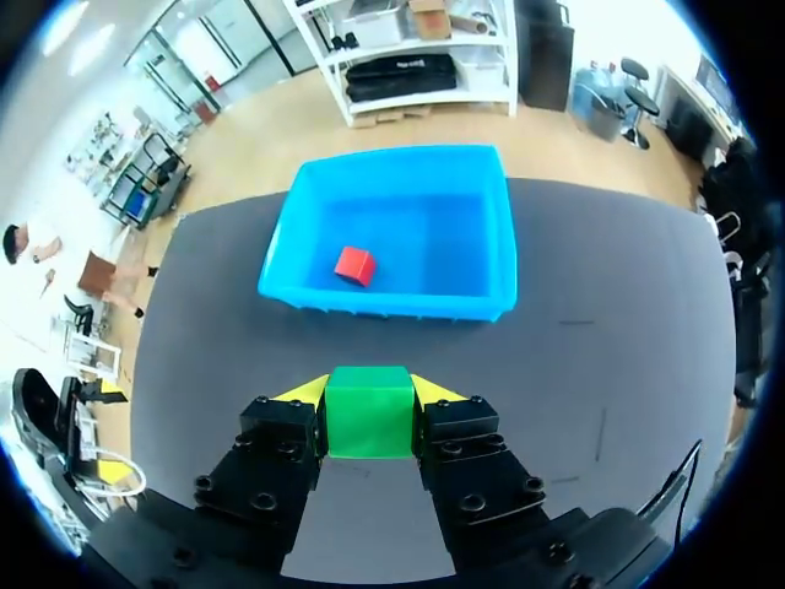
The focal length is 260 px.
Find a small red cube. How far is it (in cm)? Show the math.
Pixel: (355, 265)
Opposite edges: (339, 257), (374, 272)
Size in pixels = sqrt((374 - 339)^2 + (272 - 257)^2) = 38 px
True size: about 3.9 cm
Distance = focal length * true size / size in pixels = 260 * 3.9 / 38 = 26.7 cm
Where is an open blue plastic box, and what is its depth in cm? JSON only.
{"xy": [382, 301], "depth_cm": 19.5}
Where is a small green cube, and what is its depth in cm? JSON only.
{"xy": [369, 414], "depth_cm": 8.9}
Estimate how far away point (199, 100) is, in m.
2.387
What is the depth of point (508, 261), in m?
0.179
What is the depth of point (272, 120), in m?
1.933
